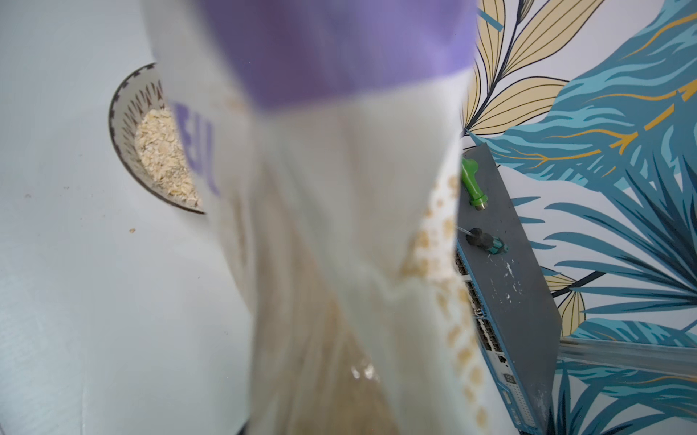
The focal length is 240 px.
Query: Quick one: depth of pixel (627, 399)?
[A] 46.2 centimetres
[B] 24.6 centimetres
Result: A
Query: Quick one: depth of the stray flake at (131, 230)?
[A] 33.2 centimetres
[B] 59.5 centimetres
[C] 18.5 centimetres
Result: C
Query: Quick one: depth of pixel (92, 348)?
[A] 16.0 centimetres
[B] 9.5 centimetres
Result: A
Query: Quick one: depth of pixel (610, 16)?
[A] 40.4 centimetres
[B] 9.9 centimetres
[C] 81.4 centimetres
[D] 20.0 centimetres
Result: A
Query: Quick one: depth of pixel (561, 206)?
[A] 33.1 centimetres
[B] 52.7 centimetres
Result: B
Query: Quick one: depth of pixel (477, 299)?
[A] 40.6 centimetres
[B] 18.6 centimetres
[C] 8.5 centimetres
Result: A
